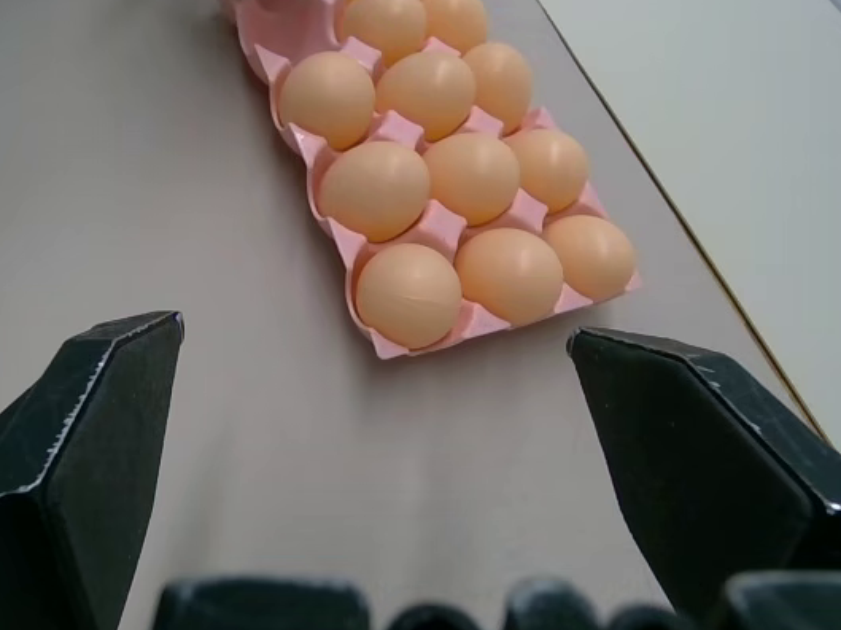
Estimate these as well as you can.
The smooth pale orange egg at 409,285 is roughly 3.8 cm across.
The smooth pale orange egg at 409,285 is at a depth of 21.9 cm.
